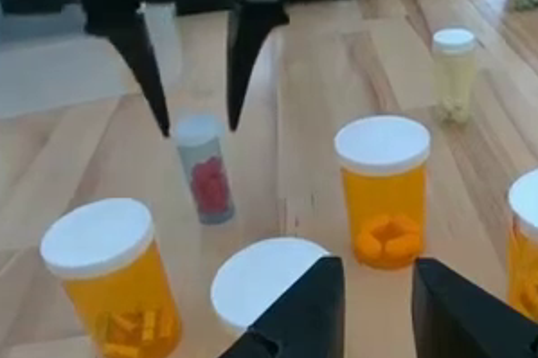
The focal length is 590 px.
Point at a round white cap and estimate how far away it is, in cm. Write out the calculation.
Pixel: (263, 268)
Endpoints: (217, 312), (297, 239)
Apparent size = √((297 − 217)² + (312 − 239)²) = 108 px
Real size ≈ 4.0 cm
Depth = focal length × real size ÷ apparent size = 590 × 4.0 ÷ 108 = 21.9 cm
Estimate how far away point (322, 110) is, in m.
0.458
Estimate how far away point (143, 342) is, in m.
0.257
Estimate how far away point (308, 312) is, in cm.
8.1
